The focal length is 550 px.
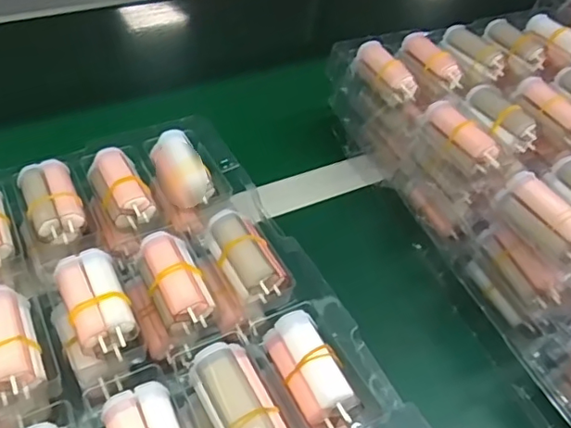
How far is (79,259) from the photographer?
0.35 metres

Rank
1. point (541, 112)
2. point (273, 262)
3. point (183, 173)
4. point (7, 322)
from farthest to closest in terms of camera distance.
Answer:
1. point (541, 112)
2. point (183, 173)
3. point (273, 262)
4. point (7, 322)

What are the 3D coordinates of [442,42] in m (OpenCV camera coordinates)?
(0.157, -0.172, 0.565)

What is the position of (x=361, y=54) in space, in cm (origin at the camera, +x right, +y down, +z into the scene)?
(7.0, -14.8, 51.9)

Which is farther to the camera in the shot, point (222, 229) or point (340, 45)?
point (340, 45)

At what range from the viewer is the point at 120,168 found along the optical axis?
0.42 m

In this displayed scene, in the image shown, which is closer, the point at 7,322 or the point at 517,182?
the point at 7,322

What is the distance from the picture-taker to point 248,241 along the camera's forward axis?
37.9 cm

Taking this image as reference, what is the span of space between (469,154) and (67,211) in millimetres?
304

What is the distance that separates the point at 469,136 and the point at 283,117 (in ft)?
4.05

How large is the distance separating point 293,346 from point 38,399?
16.1cm

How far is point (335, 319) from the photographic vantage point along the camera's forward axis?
355 mm

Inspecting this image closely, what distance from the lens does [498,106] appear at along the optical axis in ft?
1.56

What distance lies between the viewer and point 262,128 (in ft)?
5.46

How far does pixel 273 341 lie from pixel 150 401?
3.31 inches

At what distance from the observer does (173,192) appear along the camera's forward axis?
445 mm

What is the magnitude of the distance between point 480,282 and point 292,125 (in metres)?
1.25

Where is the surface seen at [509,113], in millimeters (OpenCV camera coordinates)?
(183, -82, 465)

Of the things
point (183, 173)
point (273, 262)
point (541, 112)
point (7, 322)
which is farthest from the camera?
point (541, 112)

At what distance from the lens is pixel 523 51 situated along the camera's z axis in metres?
0.56

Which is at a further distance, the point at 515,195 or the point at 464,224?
the point at 464,224

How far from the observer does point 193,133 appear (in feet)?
1.55

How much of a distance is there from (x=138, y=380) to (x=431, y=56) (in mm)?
385
